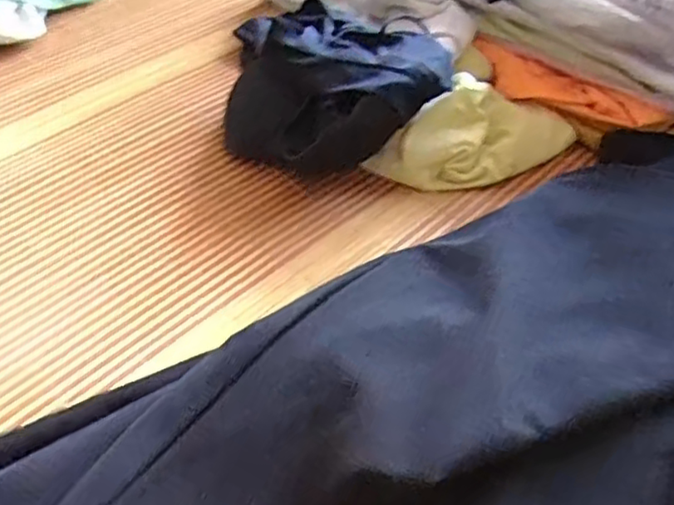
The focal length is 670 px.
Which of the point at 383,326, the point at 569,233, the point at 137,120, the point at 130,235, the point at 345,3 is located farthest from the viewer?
the point at 345,3

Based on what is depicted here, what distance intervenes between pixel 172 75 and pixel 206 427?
1.362 ft

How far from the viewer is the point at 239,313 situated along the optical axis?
45.7cm

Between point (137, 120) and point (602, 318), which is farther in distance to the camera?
point (137, 120)

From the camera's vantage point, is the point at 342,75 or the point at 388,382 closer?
the point at 388,382

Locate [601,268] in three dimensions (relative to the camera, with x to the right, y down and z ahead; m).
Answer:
(0.173, 0.011, 0.447)

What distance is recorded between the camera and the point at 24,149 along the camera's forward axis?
564 mm

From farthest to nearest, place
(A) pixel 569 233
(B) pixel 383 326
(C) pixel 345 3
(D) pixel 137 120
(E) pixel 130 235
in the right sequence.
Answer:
(C) pixel 345 3
(D) pixel 137 120
(E) pixel 130 235
(A) pixel 569 233
(B) pixel 383 326

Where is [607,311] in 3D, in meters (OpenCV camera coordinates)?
(0.171, 0.037, 0.431)

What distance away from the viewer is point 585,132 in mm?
593

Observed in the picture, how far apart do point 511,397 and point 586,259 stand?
0.415 feet

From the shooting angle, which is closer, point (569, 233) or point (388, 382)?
point (388, 382)

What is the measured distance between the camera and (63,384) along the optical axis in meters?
0.408

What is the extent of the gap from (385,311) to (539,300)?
0.099 metres

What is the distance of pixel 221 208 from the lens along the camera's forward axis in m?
0.532

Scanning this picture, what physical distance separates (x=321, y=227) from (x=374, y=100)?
107mm

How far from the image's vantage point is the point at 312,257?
499 millimetres

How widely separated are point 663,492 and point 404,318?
17.9cm

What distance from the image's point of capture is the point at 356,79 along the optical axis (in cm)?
49.6

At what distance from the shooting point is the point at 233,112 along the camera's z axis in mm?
602

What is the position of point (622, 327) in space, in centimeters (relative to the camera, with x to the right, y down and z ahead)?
(17.8, 4.7, 42.7)

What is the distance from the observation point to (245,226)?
1.705 feet

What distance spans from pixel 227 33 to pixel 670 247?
1.565 feet
